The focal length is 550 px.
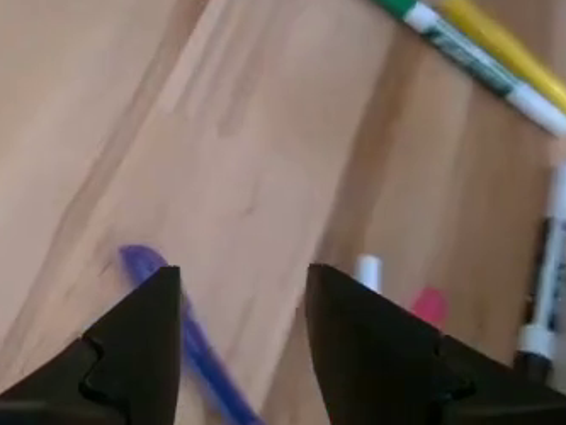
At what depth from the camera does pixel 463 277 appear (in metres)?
0.235

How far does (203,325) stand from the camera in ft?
0.674

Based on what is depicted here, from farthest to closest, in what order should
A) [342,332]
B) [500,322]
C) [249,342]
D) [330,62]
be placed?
[330,62], [500,322], [249,342], [342,332]

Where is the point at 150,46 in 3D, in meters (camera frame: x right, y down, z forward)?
(-0.061, -0.076, 0.245)

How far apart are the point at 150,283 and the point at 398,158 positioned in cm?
17.4

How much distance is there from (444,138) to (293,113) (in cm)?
6.8

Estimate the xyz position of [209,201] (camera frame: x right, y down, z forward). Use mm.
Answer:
(-30, -5, 224)

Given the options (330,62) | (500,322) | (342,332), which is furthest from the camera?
(330,62)

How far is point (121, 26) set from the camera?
0.807ft

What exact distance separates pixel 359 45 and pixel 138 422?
23.5 centimetres

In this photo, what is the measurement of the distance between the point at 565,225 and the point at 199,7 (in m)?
0.186

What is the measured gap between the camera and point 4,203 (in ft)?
0.673

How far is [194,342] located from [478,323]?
0.364 ft

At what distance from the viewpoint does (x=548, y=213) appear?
0.827 feet

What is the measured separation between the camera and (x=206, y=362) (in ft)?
0.651

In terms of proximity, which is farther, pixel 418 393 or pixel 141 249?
pixel 141 249

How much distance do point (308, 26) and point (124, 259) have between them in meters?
0.143

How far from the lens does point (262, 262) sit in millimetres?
219

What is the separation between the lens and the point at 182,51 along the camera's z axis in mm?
247

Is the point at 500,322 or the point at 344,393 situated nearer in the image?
the point at 344,393

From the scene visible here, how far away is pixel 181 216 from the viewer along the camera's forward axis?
0.219m

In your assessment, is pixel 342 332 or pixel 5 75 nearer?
pixel 342 332

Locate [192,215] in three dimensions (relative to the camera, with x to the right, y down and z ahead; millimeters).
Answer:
(-37, 1, 220)
